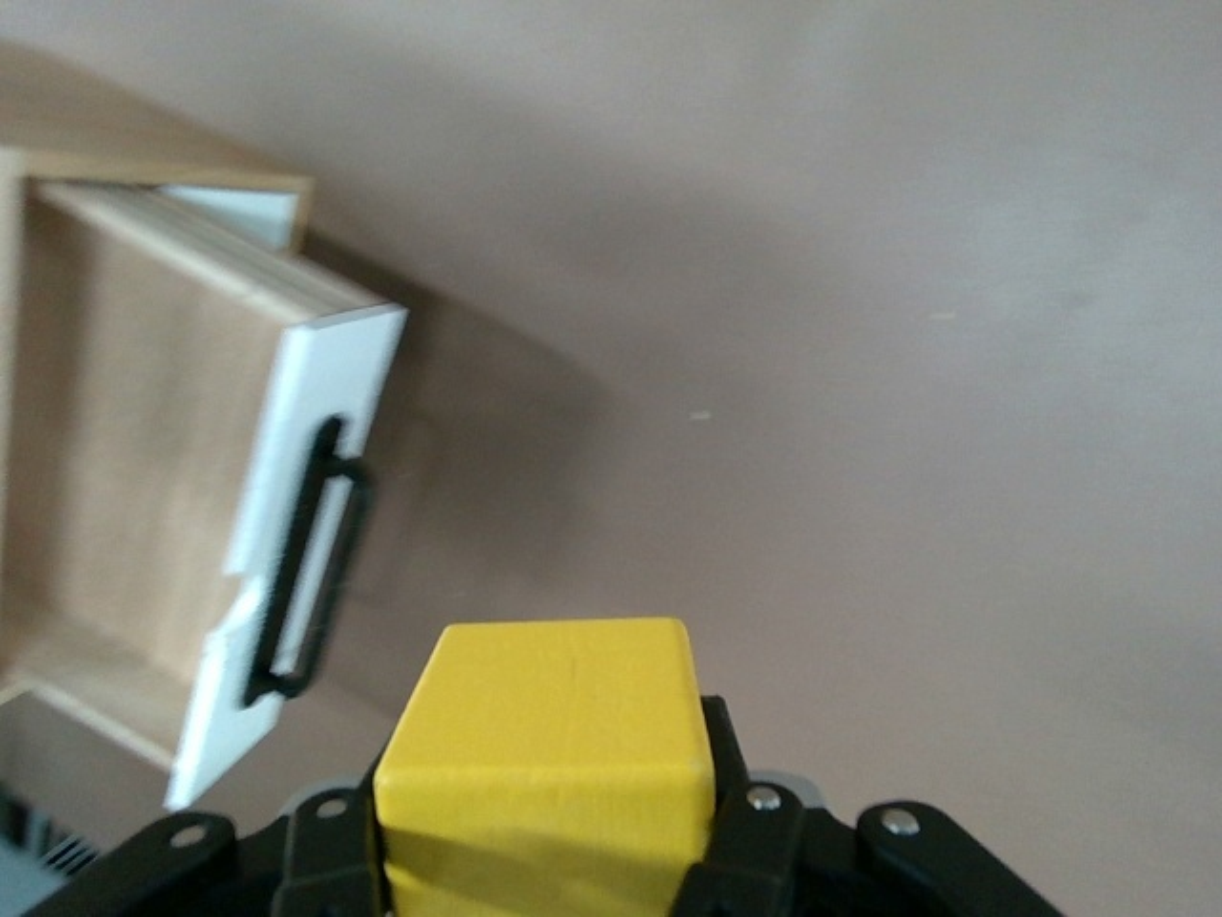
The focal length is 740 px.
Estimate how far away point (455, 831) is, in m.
0.118
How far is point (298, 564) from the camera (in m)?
0.394
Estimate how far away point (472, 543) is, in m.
0.561
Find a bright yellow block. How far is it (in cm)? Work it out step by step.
Location: (545, 774)
Edge pixels: (379, 767), (711, 767)
Size in pixels = 711 - 379 = 332 px
True size ≈ 5.2 cm
Depth = focal length * true size / size in pixels = 740 * 5.2 / 332 = 11.6 cm
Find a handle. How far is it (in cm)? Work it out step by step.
Location: (325, 467)
Edge pixels: (281, 558), (346, 576)
Size in pixels = sqrt((346 - 281)^2 + (576 - 558)^2) = 67 px
True size ≈ 3.5 cm
Depth = focal length * true size / size in pixels = 740 * 3.5 / 67 = 38.7 cm
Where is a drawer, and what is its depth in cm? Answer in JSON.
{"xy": [184, 362], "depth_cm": 42.8}
